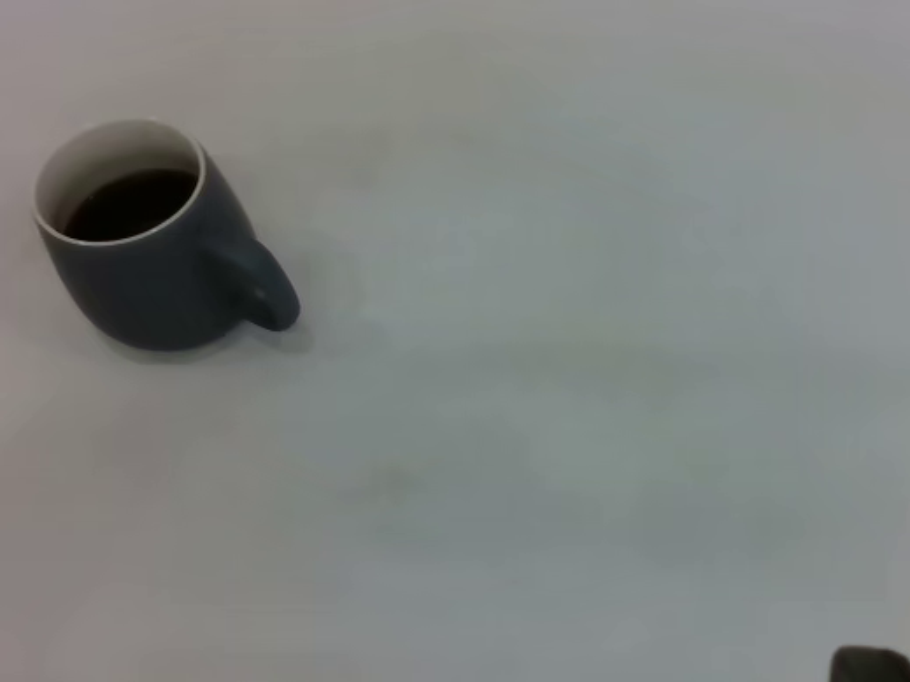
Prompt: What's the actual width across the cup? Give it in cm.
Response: 9.4 cm

